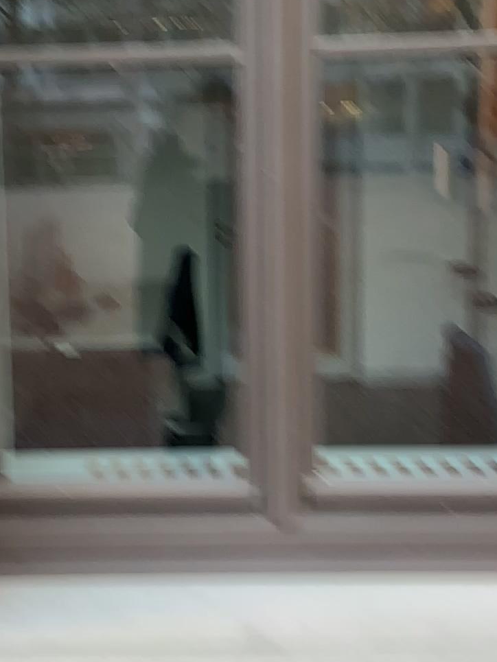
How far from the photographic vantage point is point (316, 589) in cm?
184

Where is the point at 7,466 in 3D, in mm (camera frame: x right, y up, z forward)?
(-435, -242, 1965)

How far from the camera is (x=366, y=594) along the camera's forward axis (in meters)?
1.83

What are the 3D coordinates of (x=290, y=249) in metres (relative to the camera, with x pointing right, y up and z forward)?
(0.07, 0.14, 1.85)

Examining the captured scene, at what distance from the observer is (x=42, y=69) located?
1834 mm

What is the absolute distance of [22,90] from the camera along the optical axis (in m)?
1.85

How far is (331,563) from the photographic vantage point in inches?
75.6

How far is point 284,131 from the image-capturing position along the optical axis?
5.94 feet

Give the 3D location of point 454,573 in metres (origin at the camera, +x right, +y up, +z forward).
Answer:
(0.34, -0.40, 1.89)

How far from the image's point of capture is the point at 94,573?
1.89m

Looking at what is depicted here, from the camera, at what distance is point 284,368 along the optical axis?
1.88 meters

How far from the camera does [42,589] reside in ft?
6.07
